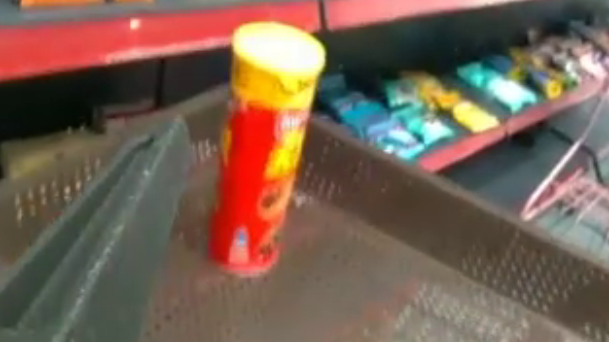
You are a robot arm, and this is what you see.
camera to the surface at (380, 49) distance pls
Use meters. 1.39
Does the surface at (501, 105) appear closer to the camera than the surface at (390, 212) in this picture? Nope.
Which object has the greater depth, the surface at (604, 201) or the surface at (415, 210)? surface at (604, 201)
Quick one: the surface at (419, 127) nearer the lens than the surface at (300, 98)? Nope.
Can you estimate how far the surface at (501, 105) is from the surface at (390, 212) (meters)? 0.91
